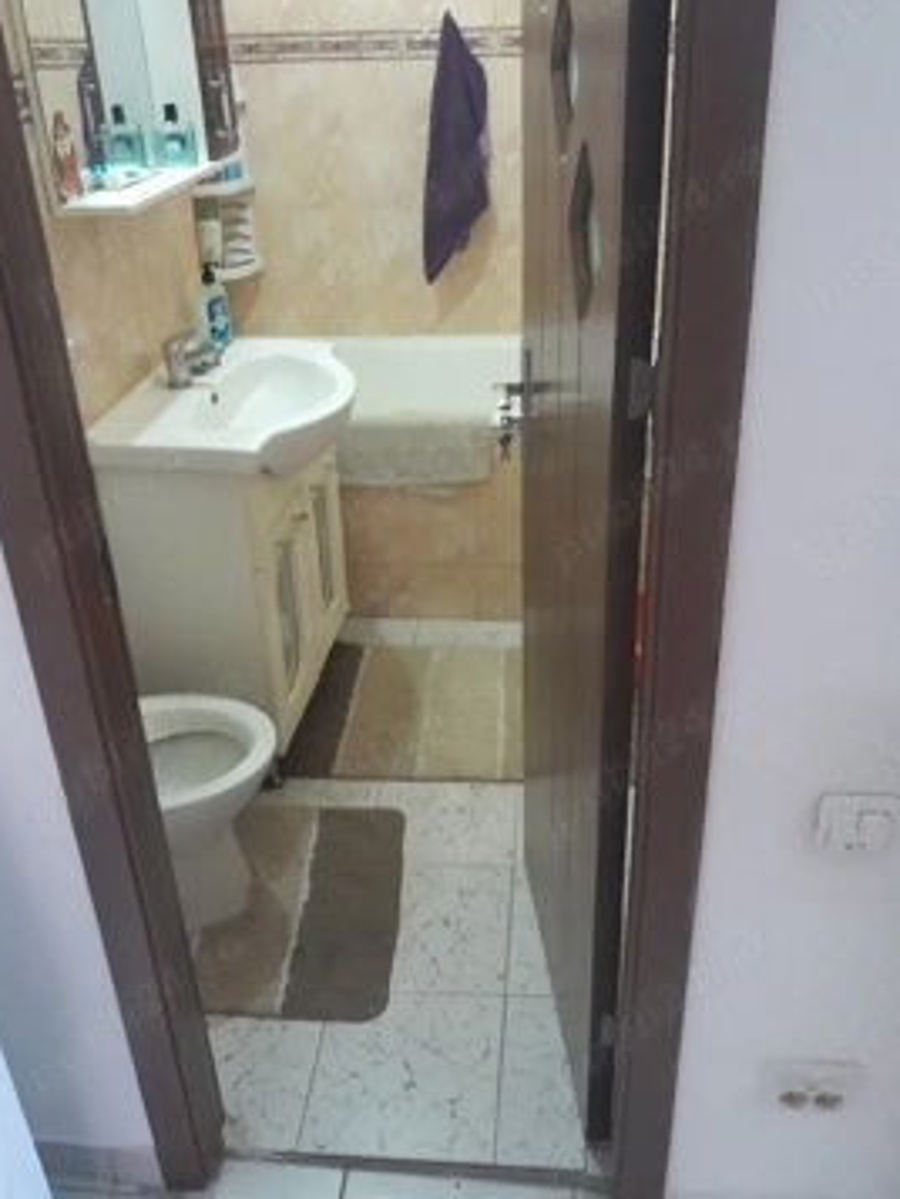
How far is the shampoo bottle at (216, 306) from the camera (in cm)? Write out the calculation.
Opposite edges: (209, 262), (219, 351)
Actual size ≈ 20.8 cm
Size in the image = sqrt((219 - 209)^2 + (351 - 262)^2) = 90 px
Focal length ≈ 1050 px
Depth = focal length * actual size / size in the image = 1050 * 20.8 / 90 = 242.7 cm
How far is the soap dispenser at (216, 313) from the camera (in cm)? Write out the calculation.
Opposite edges: (209, 263), (218, 351)
Actual size ≈ 20.8 cm
Size in the image = sqrt((218 - 209)^2 + (351 - 263)^2) = 88 px
Depth = focal length * actual size / size in the image = 1050 * 20.8 / 88 = 248.2 cm
